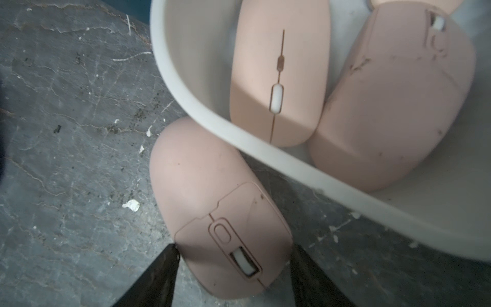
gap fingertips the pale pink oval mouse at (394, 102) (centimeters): 10.5
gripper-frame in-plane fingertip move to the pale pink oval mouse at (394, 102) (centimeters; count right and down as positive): [7.5, -7.1]
